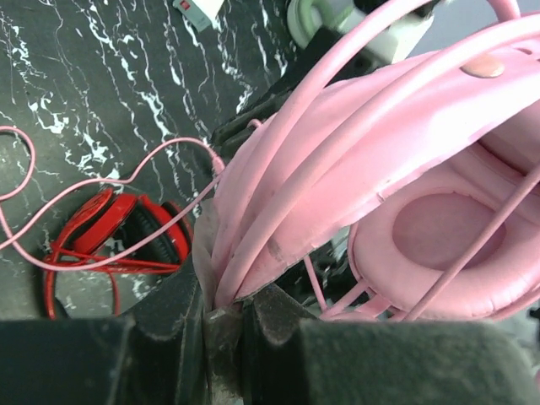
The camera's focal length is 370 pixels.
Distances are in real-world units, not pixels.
### So how far is the spot at pixel <249, 93> from the spot at pixel <170, 22>?
about 16.5 cm

### Okay, the spot at pixel <170, 22> versus the spot at pixel <409, 116>: which one's closer to the camera?
the spot at pixel <409, 116>

### distance camera the spot at pixel <38, 263>
about 33.2 cm

